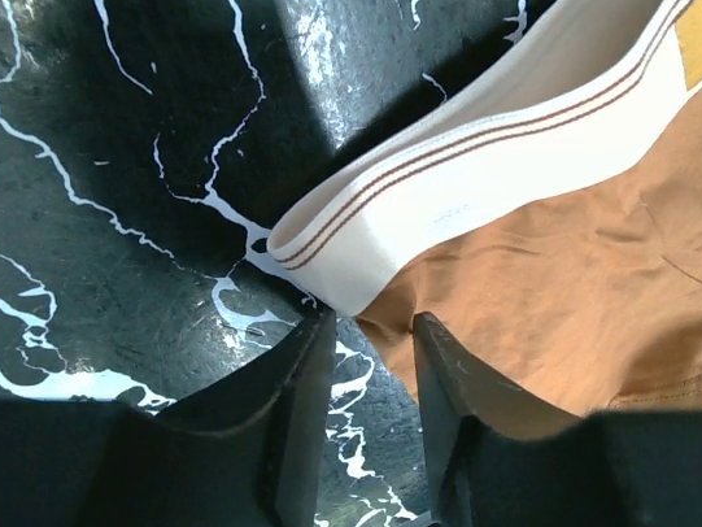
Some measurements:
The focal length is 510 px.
Estimate the distance from the camera to pixel (587, 360). Answer in centimeters.
20.6cm.
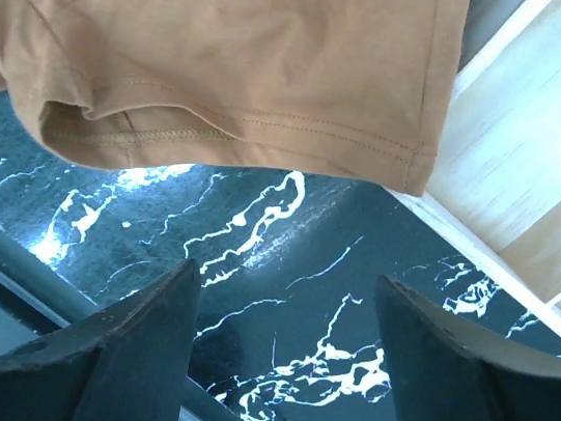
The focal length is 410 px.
Estimate the distance from the camera to pixel (205, 108). Answer in centimeters.
18.4cm.
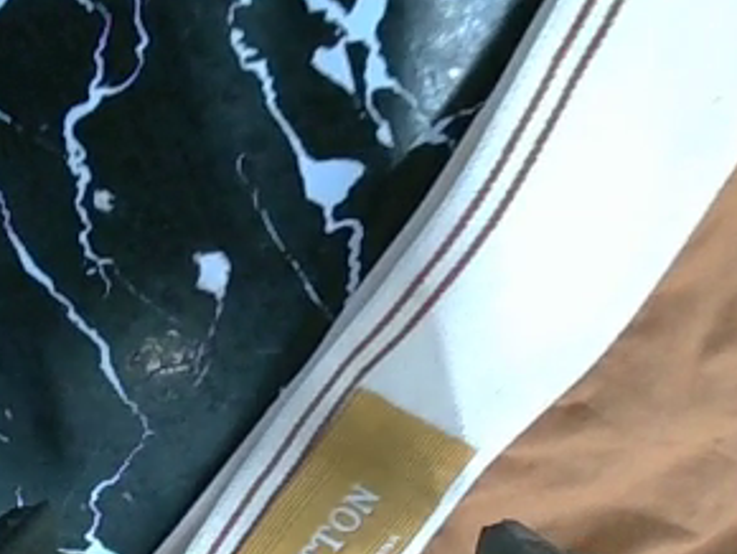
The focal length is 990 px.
Estimate the distance from the camera to pixel (296, 257). Answer in centimeters.
14.1cm.
